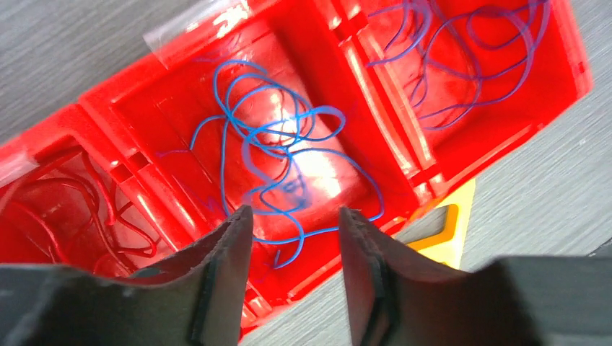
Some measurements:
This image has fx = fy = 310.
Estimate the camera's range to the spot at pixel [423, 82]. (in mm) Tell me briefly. Relative to the camera, the spot at pixel [423, 82] sits at a depth of 243 mm.
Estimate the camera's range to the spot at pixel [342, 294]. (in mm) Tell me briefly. Relative to the camera, the spot at pixel [342, 294] sits at a depth of 278 mm.
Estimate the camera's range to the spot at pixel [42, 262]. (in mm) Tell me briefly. Relative to the camera, the spot at pixel [42, 262] sits at a depth of 208 mm.
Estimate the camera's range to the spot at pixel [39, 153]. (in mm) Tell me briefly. Relative to the camera, the spot at pixel [39, 153] sits at a depth of 130 mm.
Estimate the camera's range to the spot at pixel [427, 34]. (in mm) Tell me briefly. Relative to the camera, the spot at pixel [427, 34] sits at a depth of 235 mm.
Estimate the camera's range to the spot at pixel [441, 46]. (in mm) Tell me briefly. Relative to the camera, the spot at pixel [441, 46] sits at a depth of 240 mm.
